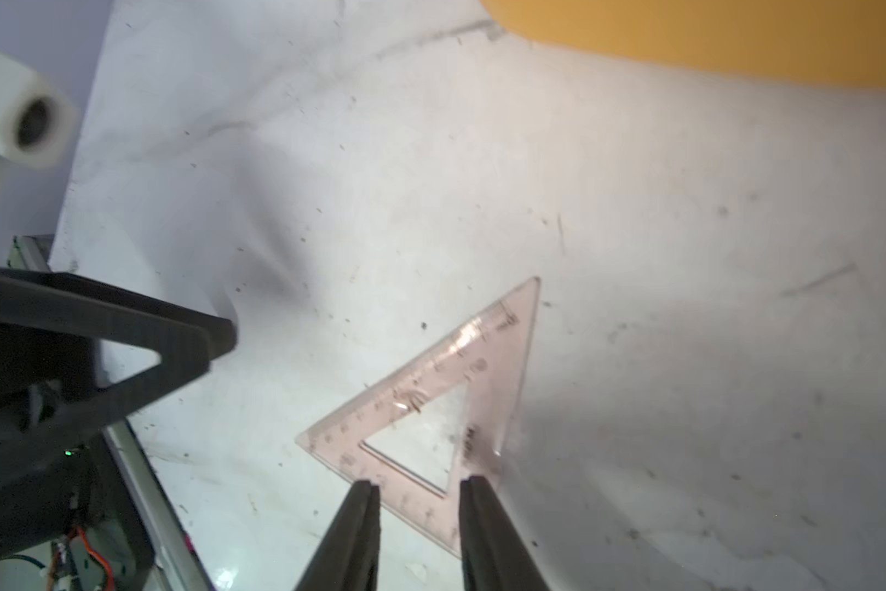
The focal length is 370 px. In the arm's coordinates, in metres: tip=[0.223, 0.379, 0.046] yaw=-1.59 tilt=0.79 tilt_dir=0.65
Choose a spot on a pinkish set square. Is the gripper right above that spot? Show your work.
Pinkish set square: pixel (493, 354)
Spot straight below the gripper: (467, 465)
Error right in the image ≈ 0.009 m
Error up in the image ≈ 0.034 m
Image right, in the arm's axes = (cos(yaw), sin(yaw)) = (cos(-1.59), sin(-1.59)) = (-0.019, -1.000)
Image up, in the arm's axes = (-sin(yaw), cos(yaw)) = (1.000, -0.019)
Move = error right × image right + error up × image up = 0.009 × (-0.019, -1.000) + 0.034 × (1.000, -0.019) = (0.034, -0.010) m
New position = tip + move = (0.223, 0.379) + (0.034, -0.010) = (0.257, 0.369) m
Distance to move = √(0.034² + (-0.010)²) = 0.035 m
Lined up (within 0.02 m)? 0.035 ≥ 0.02, so no
